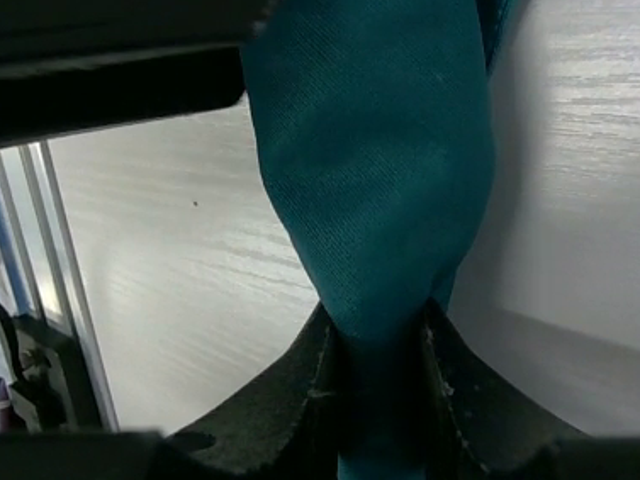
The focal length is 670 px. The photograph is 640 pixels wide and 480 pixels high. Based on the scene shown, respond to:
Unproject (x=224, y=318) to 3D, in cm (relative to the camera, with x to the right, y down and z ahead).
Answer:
(-3.0, 2.5, 22.0)

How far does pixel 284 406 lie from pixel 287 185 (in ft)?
0.13

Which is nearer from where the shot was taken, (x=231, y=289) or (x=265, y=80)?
(x=265, y=80)

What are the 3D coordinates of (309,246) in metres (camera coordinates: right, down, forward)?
(-0.002, 0.001, 0.121)

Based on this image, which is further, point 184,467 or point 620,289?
point 620,289

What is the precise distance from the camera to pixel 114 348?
29.0 cm

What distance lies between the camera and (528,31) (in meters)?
0.12

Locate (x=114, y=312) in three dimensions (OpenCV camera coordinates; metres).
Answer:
(-0.082, 0.029, 0.278)

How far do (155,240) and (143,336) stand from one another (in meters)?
0.05

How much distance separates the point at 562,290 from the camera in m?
0.13

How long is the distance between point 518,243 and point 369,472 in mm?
54

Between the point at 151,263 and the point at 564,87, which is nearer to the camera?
the point at 564,87

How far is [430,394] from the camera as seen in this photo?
0.340ft

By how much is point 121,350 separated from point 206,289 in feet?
0.28

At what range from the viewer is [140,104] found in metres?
0.14

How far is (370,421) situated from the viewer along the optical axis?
126 millimetres

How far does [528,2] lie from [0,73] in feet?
0.28

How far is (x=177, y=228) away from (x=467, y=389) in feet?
0.47

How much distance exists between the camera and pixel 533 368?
0.456 ft

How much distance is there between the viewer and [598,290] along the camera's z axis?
0.12 m

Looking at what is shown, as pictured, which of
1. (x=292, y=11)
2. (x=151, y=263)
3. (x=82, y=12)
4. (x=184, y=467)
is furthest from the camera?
(x=151, y=263)

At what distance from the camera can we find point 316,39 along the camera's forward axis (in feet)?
0.36

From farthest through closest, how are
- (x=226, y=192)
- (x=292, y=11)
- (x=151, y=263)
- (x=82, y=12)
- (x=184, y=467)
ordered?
(x=151, y=263), (x=226, y=192), (x=292, y=11), (x=82, y=12), (x=184, y=467)
